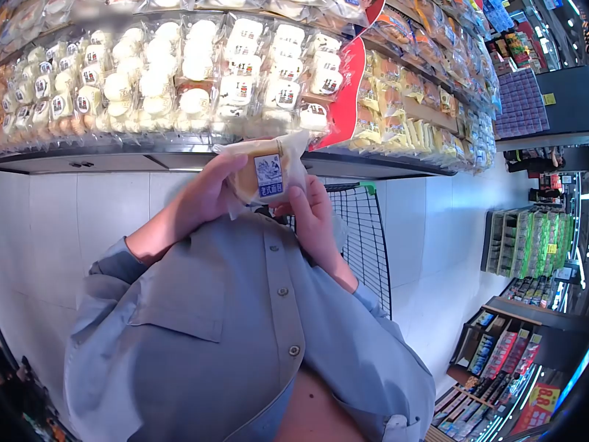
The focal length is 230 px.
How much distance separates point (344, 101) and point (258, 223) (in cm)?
35.3

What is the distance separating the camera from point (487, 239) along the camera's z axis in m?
2.360

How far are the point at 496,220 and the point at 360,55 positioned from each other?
3.311 metres

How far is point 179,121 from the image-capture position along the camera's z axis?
416 mm

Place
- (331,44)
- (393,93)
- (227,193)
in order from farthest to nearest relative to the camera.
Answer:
(393,93) → (331,44) → (227,193)

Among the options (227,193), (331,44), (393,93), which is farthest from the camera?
(393,93)

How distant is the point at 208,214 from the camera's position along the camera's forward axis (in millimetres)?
321

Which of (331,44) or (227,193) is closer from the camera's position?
(227,193)

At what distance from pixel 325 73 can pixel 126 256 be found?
0.520 m

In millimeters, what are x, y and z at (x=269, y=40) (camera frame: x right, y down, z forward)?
(-51, -368, 354)

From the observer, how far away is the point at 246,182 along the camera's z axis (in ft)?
0.966

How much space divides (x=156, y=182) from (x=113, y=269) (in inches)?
46.63

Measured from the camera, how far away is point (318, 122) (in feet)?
1.569

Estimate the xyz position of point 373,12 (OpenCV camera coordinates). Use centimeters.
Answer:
(17.7, -43.9, 30.6)

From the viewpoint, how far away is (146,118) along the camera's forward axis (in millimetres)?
377

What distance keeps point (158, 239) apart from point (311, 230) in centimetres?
23.1

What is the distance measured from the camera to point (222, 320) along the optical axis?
0.195 m

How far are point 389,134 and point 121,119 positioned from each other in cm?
65.9

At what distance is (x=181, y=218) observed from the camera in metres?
0.300

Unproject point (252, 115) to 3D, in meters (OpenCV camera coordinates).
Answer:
(-0.088, -0.220, 0.434)

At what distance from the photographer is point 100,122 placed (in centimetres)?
32.8
